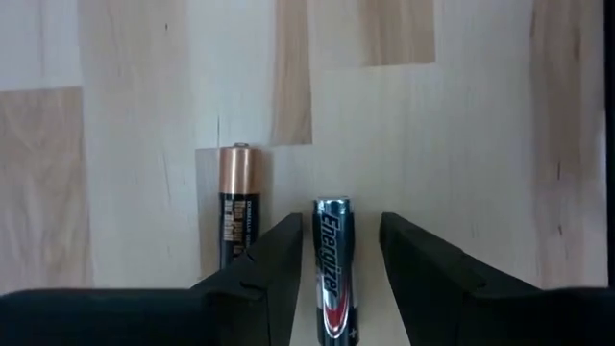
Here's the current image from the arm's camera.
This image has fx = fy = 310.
the copper-topped battery width (centimeters) = 1.3
